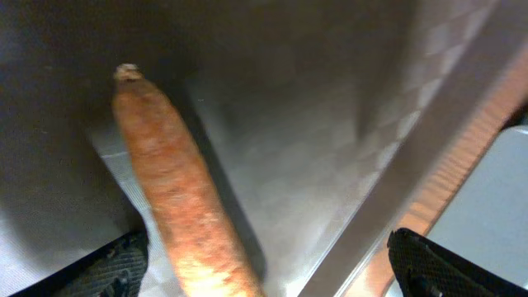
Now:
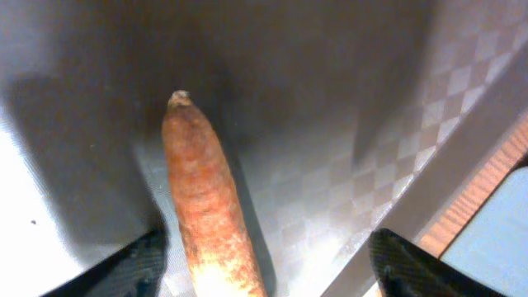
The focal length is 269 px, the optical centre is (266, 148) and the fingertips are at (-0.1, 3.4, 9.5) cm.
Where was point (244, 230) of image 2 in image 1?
[219, 209]
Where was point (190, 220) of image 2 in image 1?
[157, 202]
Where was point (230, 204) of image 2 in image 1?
[199, 182]
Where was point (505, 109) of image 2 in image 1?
[485, 66]
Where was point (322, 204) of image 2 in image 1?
[312, 179]
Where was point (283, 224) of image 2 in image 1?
[267, 202]
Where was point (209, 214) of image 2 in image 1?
[177, 194]
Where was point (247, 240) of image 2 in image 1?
[225, 219]
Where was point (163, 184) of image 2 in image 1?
[128, 169]
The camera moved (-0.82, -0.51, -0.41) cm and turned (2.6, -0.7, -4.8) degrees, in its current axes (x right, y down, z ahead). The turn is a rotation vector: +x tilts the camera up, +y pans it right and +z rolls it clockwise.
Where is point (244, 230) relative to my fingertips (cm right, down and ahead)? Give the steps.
Same point in image 1: (219, 209)
Lens distortion: small
With the camera's turn undone = (219, 209) rotated by (-2.6, 0.7, 4.8) degrees = (216, 218)
Parallax in x = 216 - 244 = -28 px
Pixels from centre = 216 - 266 = -50 px
Depth = (focal length × move right - pixels from centre × move ahead) / parallax = (269 × (-0.82) - (-50) × (-0.41)) / (-28) = (-220.58 - 20.5) / (-28) = -241.08 / (-28) = 8.6 cm
Right of the camera = (x - centre x) × depth / focal length = (244 - 266) × 8.6 / 269 = -0.7 cm
Down from the camera = (y - centre y) × depth / focal length = (230 - 148) × 8.6 / 269 = 2.6 cm
Offset = (right, down, depth) - fingertips = (-0.7, 2.6, 8.6) - (-0.1, 3.4, 9.5) = (-0.6, -0.8, -0.9) cm
If I closed now, would that point be between the fingertips? maybe
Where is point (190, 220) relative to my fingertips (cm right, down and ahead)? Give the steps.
Same point in image 1: (157, 202)
Lens distortion: small
With the camera's turn undone = (157, 202) rotated by (-2.6, 0.7, 4.8) degrees = (155, 205)
Parallax in x = 155 - 190 = -35 px
Pixels from centre = 155 - 266 = -111 px
Depth = (focal length × move right - pixels from centre × move ahead) / parallax = (269 × (-0.82) - (-111) × (-0.41)) / (-35) = (-220.58 - 45.51) / (-35) = -266.09 / (-35) = 7.6 cm
Right of the camera = (x - centre x) × depth / focal length = (190 - 266) × 7.6 / 269 = -2.1 cm
Down from the camera = (y - centre y) × depth / focal length = (220 - 148) × 7.6 / 269 = 2.0 cm
Offset = (right, down, depth) - fingertips = (-2.1, 2.0, 7.6) - (-0.1, 3.4, 9.5) = (-2.0, -1.4, -1.9) cm
If I closed now, would that point be between the fingertips? no
